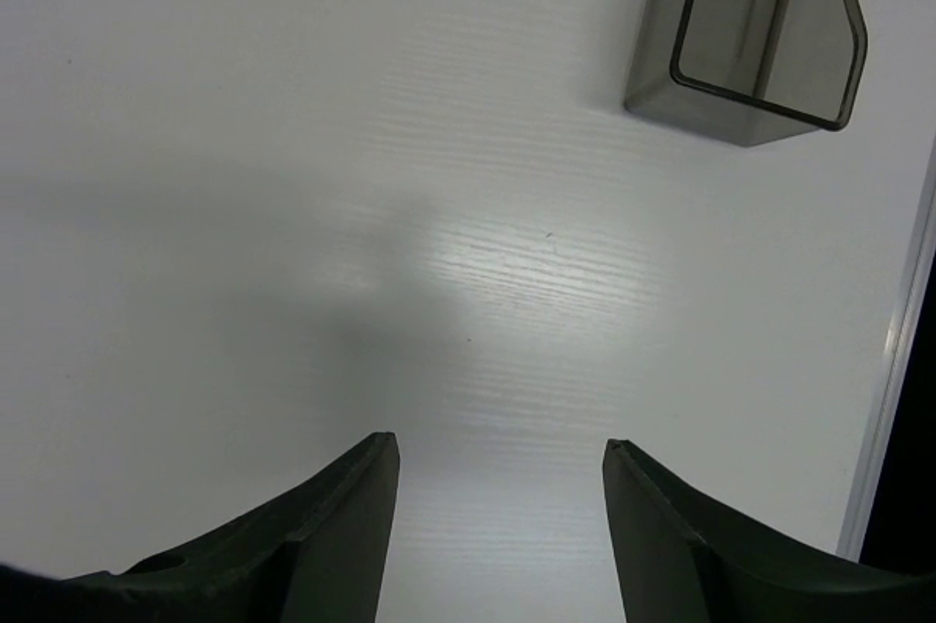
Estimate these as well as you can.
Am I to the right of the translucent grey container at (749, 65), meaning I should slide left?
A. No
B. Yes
A
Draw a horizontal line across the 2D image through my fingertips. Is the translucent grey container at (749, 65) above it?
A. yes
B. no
A
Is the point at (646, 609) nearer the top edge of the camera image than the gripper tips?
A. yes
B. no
B
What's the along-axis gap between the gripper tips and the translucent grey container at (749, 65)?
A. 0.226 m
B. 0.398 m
A
